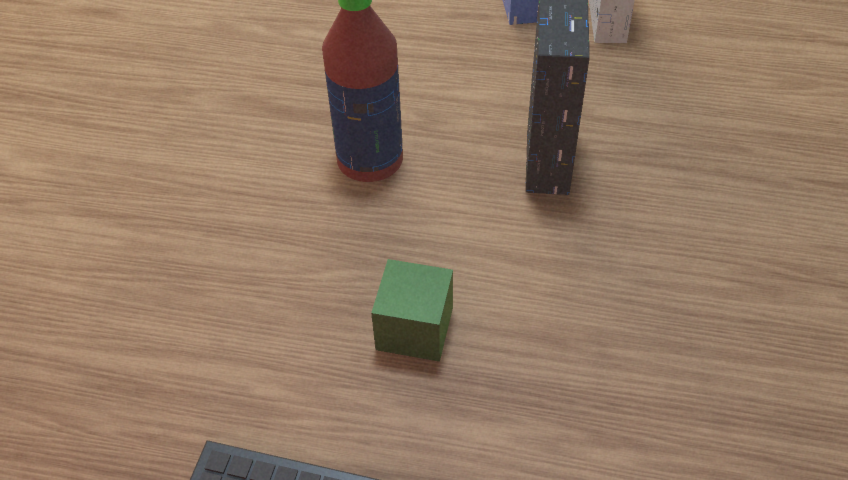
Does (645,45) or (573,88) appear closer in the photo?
(573,88)

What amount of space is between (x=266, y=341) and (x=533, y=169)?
0.997 feet

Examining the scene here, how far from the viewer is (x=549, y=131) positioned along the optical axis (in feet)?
2.903

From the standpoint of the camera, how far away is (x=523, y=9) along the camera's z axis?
3.622 ft

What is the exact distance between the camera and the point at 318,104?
1.042 m

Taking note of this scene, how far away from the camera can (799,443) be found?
77.7cm

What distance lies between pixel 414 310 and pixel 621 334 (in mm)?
192

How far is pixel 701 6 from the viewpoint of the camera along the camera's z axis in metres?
1.134

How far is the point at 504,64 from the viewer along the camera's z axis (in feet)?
3.533

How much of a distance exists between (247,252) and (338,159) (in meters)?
0.137

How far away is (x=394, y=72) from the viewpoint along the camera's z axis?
882mm

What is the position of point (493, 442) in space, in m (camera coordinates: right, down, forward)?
(0.057, 0.167, 0.784)

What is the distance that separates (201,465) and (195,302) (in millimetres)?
173

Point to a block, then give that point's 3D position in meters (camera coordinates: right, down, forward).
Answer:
[413,309], at (-0.009, 0.058, 0.798)

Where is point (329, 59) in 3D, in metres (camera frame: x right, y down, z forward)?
(-0.085, -0.163, 0.861)

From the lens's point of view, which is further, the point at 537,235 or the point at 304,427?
the point at 537,235

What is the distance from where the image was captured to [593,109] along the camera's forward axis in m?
1.028

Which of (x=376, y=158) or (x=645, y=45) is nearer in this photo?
(x=376, y=158)
